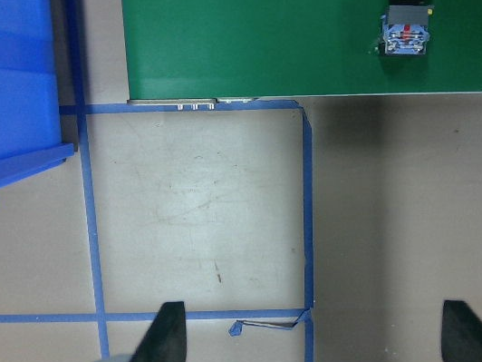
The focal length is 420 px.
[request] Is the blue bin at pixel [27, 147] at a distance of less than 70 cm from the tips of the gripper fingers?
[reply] yes
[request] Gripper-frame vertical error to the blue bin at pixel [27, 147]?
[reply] up: 4.2 cm
